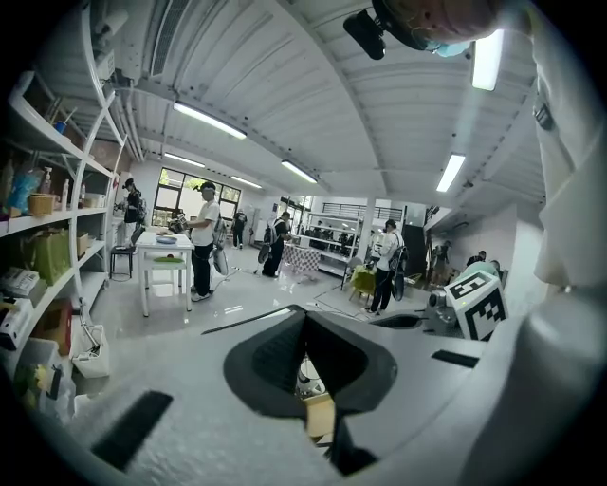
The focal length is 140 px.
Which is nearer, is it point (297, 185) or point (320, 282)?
point (320, 282)

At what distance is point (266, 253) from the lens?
3.090m

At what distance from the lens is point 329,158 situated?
3.028 metres

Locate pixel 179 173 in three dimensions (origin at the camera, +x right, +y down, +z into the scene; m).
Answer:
(-4.579, -2.530, 3.962)

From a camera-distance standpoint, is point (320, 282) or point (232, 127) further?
point (320, 282)

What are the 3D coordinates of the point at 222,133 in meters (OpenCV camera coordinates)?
(-1.810, -2.402, 2.451)

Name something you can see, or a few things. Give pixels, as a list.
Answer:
- white table (162, 249)
- container (320, 416)

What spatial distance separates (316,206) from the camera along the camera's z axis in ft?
17.525

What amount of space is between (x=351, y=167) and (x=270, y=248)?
108.33 inches

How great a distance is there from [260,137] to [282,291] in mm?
3141

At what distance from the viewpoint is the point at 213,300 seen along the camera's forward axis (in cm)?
174.7

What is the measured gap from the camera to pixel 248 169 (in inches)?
173.39

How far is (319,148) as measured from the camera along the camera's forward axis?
2.728 metres

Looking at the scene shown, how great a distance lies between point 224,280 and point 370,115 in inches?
141.93

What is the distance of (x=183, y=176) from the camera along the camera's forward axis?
4.084 meters

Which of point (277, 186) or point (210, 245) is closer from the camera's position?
point (210, 245)

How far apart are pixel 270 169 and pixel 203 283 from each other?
12.926ft

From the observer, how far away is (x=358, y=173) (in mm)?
3347
